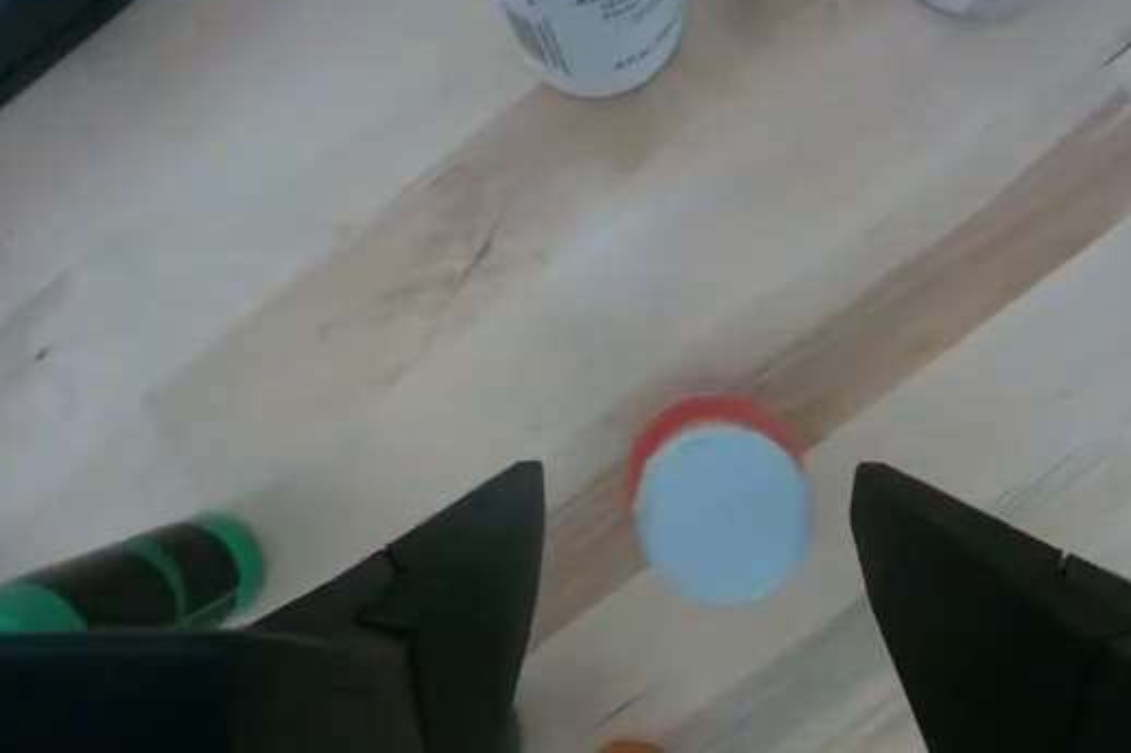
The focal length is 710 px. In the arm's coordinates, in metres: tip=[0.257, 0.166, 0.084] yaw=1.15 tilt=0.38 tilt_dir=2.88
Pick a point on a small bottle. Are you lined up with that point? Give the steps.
Small bottle: at (594, 18)
Where the gripper would land: (709, 441)
Offset right in the picture ~ -0.026 m
Offset up in the picture ~ 0.099 m
Picture right, in the arm's axes = (cos(yaw), sin(yaw)) = (cos(1.15), sin(1.15)) = (0.408, 0.913)
Picture up, in the arm's axes = (-sin(yaw), cos(yaw)) = (-0.913, 0.408)
Move = offset right * picture right + offset up * picture up = -0.026 * (0.408, 0.913) + 0.099 * (-0.913, 0.408) = (-0.101, 0.017) m
New position = tip + move = (0.257, 0.166) + (-0.101, 0.017) = (0.156, 0.183) m
Length of the move = sqrt((-0.101)**2 + 0.017**2) = 0.102 m
Lined up (within 0.02 m)? 0.102 >= 0.02, so no
